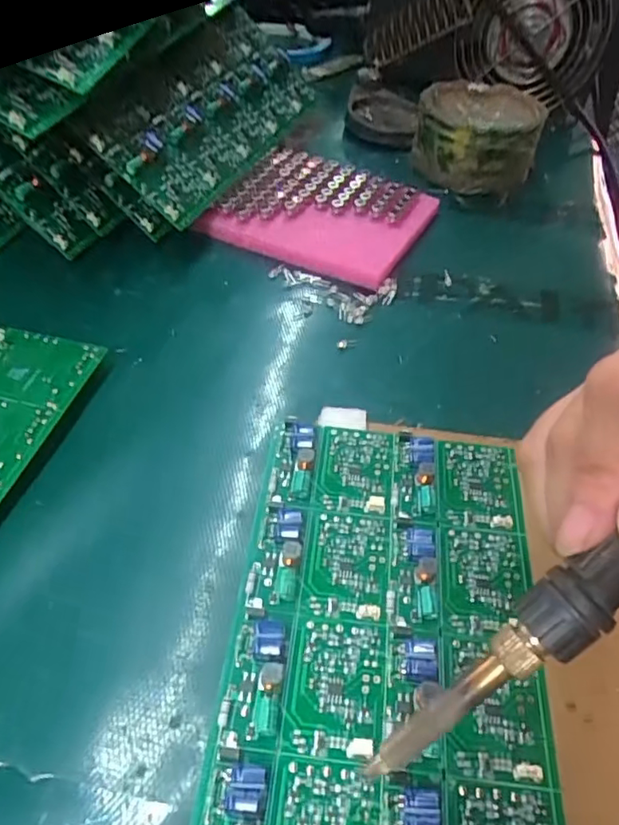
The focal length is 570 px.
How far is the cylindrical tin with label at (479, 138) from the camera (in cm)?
41.6
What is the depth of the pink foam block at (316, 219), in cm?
36.6
